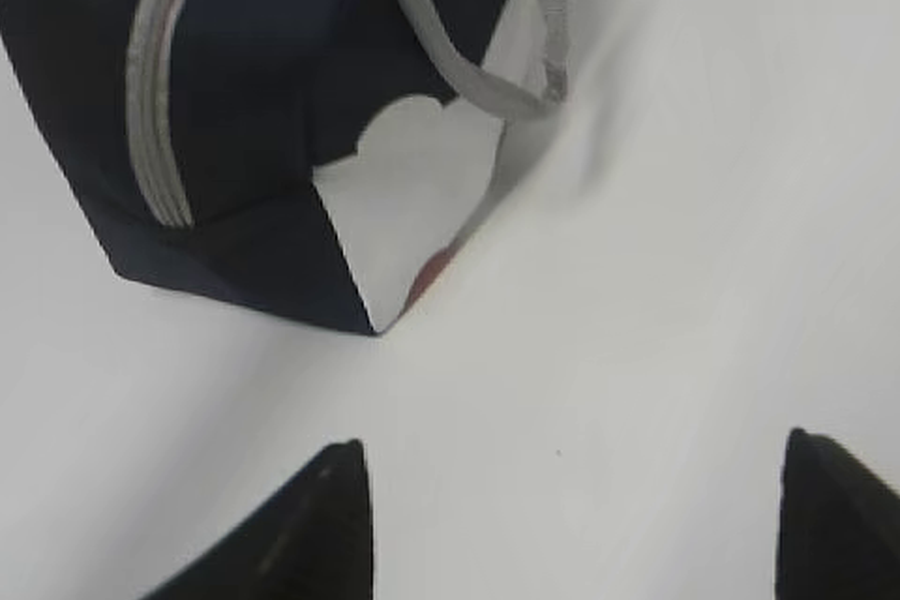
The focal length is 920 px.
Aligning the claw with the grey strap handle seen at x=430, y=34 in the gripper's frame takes 4.7 centimeters left and 2.6 centimeters up.
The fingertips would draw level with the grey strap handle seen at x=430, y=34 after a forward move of 25.2 centimeters.
